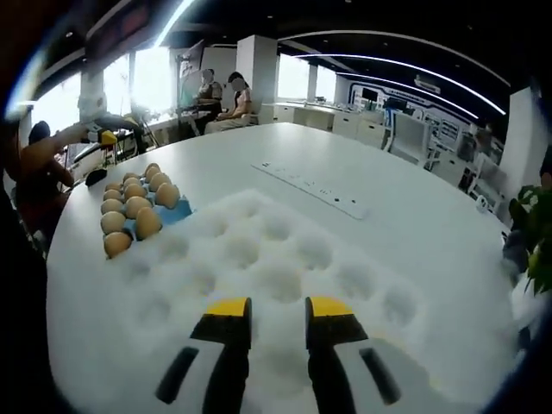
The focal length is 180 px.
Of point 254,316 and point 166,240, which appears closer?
point 254,316

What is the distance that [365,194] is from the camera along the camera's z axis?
0.346 meters

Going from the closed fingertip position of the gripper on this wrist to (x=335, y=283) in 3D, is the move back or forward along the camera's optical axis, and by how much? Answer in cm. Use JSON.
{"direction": "forward", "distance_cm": 2.0}

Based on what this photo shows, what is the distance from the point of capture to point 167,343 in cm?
9.0

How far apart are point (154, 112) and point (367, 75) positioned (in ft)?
23.703

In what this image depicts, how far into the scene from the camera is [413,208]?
31.8 centimetres

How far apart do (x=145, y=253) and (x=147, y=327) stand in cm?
8.6

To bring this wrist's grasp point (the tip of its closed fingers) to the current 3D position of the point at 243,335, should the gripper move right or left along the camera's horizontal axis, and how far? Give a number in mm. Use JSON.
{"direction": "left", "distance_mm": 27}

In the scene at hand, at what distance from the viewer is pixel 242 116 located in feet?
6.450

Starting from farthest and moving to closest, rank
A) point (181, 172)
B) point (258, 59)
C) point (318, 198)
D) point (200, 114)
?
1. point (258, 59)
2. point (200, 114)
3. point (181, 172)
4. point (318, 198)

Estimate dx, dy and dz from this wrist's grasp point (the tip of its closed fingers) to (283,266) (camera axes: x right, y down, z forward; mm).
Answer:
(-7, -6, 33)

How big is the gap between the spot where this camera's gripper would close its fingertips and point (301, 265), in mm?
39

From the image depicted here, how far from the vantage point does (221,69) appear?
3462 mm

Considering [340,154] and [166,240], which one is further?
[340,154]

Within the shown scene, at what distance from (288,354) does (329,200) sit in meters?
0.263

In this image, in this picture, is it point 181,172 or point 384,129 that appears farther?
point 384,129

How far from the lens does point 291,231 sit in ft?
0.659

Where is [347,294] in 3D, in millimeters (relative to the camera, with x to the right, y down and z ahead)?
(60, 72, 139)

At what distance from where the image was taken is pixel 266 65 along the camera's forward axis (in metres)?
3.284

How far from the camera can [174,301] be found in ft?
0.399

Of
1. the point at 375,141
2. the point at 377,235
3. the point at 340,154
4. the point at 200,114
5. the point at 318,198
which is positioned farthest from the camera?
the point at 375,141

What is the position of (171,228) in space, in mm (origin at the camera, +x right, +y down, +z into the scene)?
(-127, 20, 188)

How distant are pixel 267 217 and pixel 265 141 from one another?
0.472 metres

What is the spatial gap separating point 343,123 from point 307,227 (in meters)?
2.566

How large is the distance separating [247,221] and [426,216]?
1.199 ft

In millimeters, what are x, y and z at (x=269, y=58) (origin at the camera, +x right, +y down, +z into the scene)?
(-218, -3750, 3222)

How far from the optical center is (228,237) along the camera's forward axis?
18.6 cm
